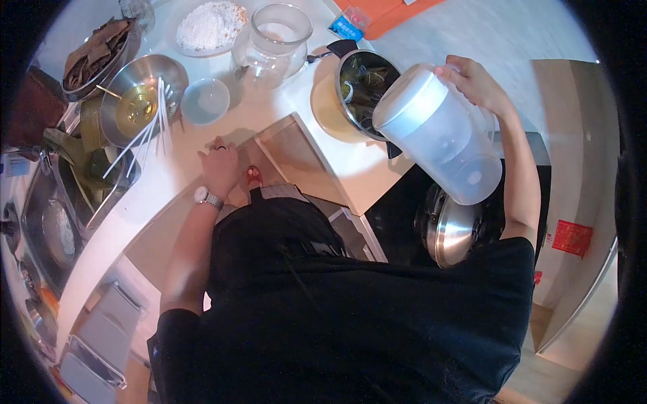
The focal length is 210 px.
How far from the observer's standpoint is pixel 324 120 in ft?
1.761

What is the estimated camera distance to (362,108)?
43.7 centimetres

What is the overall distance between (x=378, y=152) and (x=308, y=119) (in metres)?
0.255

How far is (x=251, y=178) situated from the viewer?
123.0cm

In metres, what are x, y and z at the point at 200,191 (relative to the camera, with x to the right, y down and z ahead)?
(-0.191, -0.020, 0.302)

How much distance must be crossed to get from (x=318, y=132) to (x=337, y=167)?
0.374ft

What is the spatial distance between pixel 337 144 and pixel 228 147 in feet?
0.979

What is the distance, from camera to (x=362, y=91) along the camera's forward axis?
441 mm

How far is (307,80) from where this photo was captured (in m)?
0.506

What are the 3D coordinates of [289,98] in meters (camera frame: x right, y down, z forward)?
(-0.071, -0.277, 0.496)

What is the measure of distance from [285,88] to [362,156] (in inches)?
11.98

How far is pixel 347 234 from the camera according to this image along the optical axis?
1522mm

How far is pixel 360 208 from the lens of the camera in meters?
0.639

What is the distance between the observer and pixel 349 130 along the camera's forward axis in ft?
1.894

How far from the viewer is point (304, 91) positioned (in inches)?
20.06

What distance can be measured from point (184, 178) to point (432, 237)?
2.444 feet

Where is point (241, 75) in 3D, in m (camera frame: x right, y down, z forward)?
(-0.184, -0.310, 0.408)
